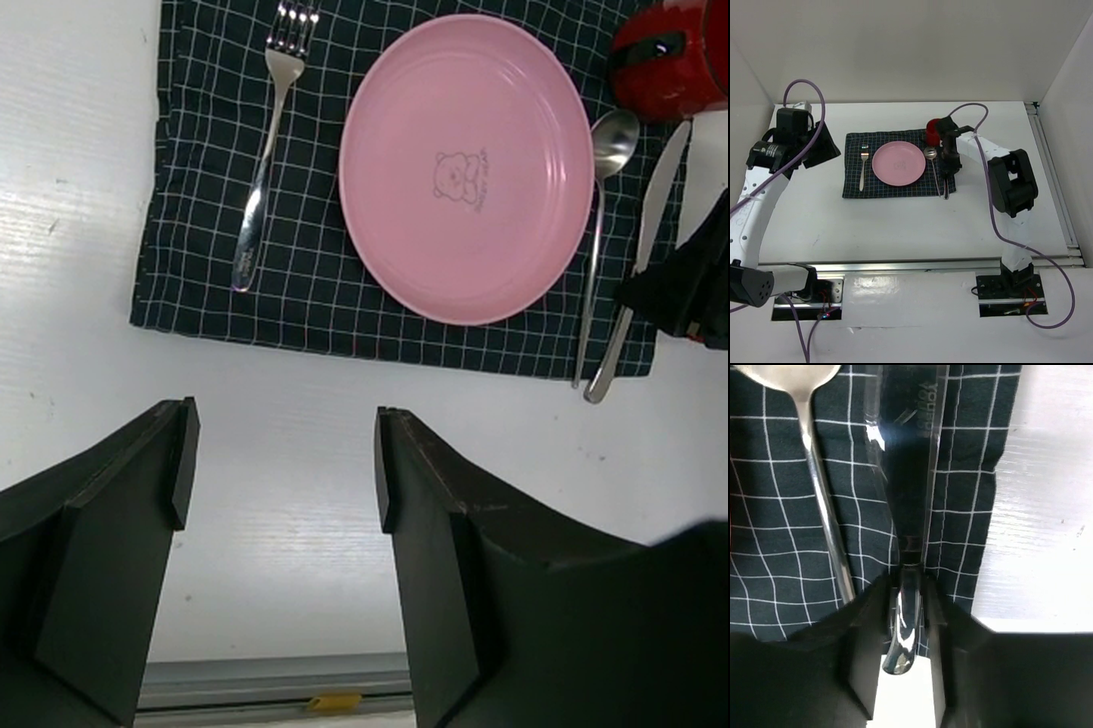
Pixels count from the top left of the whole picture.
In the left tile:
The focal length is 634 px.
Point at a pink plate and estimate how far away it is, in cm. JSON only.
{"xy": [465, 166], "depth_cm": 42.9}
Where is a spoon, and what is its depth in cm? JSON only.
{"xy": [601, 198], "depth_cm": 46.9}
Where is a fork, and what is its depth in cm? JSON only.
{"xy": [286, 69], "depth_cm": 38.2}
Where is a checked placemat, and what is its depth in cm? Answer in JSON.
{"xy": [195, 150], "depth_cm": 36.9}
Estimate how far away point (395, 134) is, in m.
0.41
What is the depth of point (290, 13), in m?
0.38
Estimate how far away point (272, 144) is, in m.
0.38
